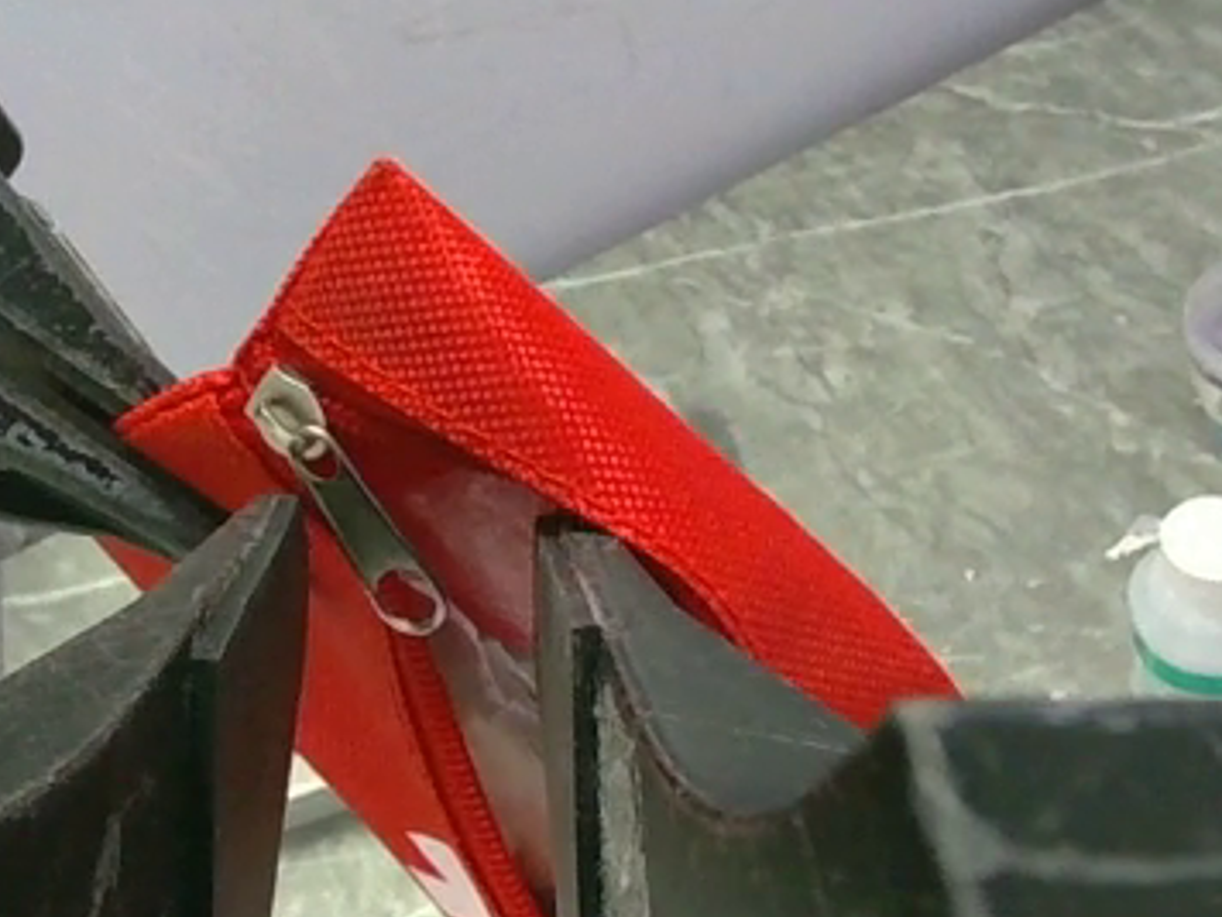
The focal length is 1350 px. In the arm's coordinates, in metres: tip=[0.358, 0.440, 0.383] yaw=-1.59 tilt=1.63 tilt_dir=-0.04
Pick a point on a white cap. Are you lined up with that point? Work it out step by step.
White cap: at (1213, 540)
Spot straight below the gripper: (444, 513)
Gap right in the image ≈ 0.129 m
Gap up in the image ≈ 0.140 m
Image right, in the arm's axes = (cos(yaw), sin(yaw)) = (cos(-1.59), sin(-1.59)) = (-0.019, -1.000)
Image up, in the arm's axes = (-sin(yaw), cos(yaw)) = (1.000, -0.019)
Move = gap right * image right + gap up * image up = 0.129 * (-0.019, -1.000) + 0.140 * (1.000, -0.019) = (0.138, -0.132) m
Target = tip + move = (0.358, 0.440) + (0.138, -0.132) = (0.496, 0.308) m
Length of the move = sqrt(0.138^2 + (-0.132)^2) = 0.191 m
Lined up (within 0.02 m)? 0.191 >= 0.02, so no
